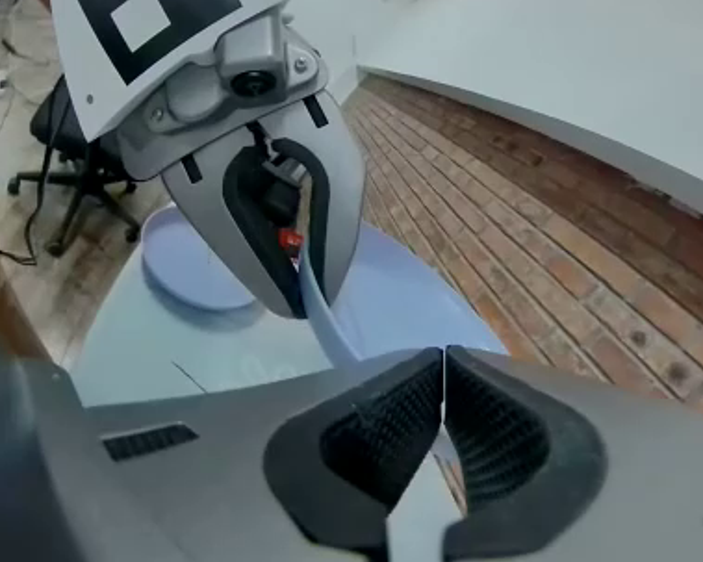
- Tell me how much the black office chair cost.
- I can't tell the chair's price from a photo.
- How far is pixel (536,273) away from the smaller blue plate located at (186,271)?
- ~71.5cm
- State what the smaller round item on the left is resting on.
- A pale tabletop
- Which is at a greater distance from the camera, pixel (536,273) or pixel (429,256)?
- pixel (429,256)
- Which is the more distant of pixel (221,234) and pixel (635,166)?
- pixel (635,166)
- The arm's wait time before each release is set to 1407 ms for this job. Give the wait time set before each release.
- The wait time before each release is 1407 ms.
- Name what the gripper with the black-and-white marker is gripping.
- The rim of a light blue dish
